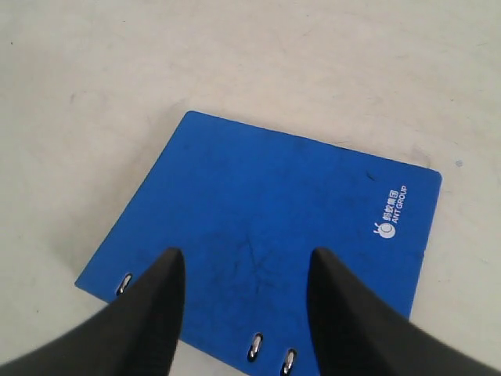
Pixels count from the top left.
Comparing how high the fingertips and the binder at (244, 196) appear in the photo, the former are lower.
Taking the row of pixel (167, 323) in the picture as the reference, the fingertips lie above it.
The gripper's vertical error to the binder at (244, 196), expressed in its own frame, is 0.035 meters down.
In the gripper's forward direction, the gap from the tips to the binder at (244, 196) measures 0.138 meters.
